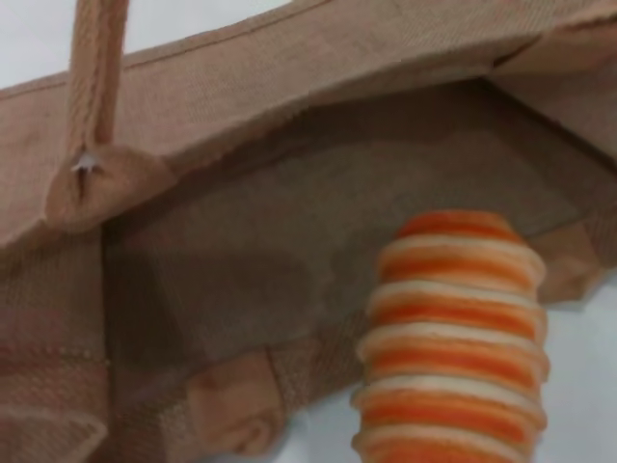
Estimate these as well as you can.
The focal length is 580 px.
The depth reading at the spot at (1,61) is 11 inches.
